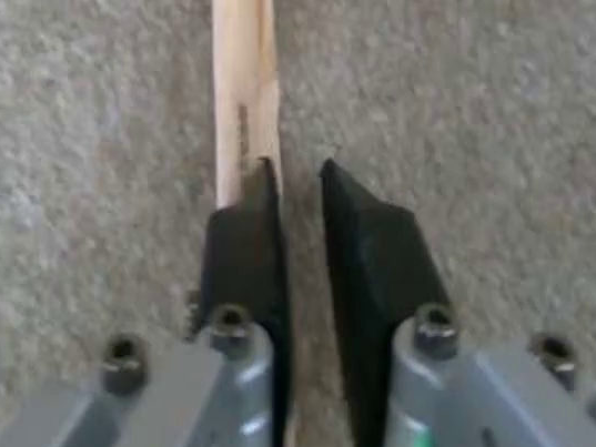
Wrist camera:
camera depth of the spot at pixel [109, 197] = 14.5 centimeters
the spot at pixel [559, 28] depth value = 13.5 centimeters
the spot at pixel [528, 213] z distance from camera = 13.6 centimeters
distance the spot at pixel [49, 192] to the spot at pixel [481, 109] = 11.7 centimeters
